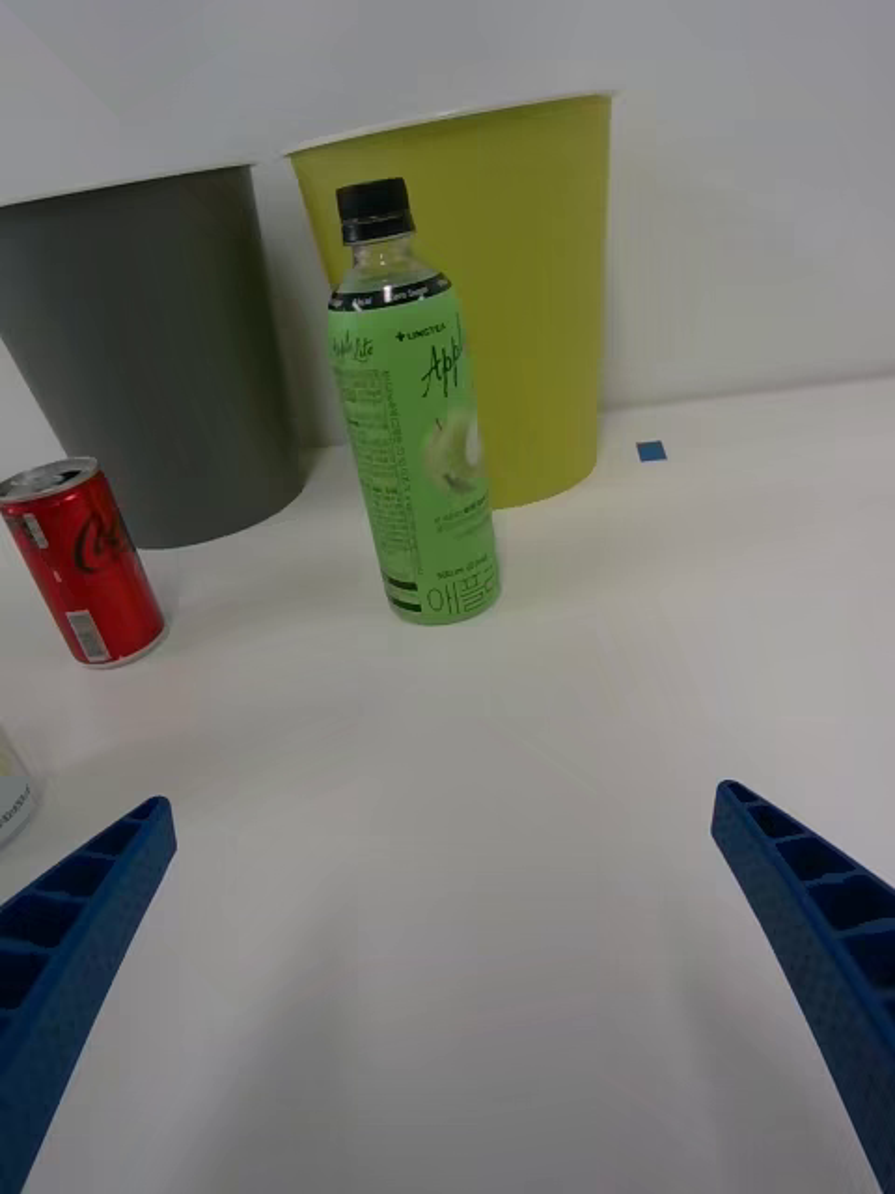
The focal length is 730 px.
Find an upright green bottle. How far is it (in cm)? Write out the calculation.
Position in the image: (413, 420)
Edge pixels: (367, 185), (449, 622)
Apparent size = sqrt((449 - 367)**2 + (622 - 185)**2) = 445 px
True size ~ 20.4 cm
Distance from the camera = focal length * true size / apparent size = 730 * 20.4 / 445 = 33.5 cm
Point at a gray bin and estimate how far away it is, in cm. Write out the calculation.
Position in the image: (168, 355)
Edge pixels: (113, 187), (179, 545)
Apparent size = sqrt((179 - 113)**2 + (545 - 187)**2) = 364 px
True size ~ 22.6 cm
Distance from the camera = focal length * true size / apparent size = 730 * 22.6 / 364 = 45.3 cm
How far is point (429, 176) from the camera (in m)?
0.381
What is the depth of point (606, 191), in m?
0.440
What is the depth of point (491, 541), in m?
0.384
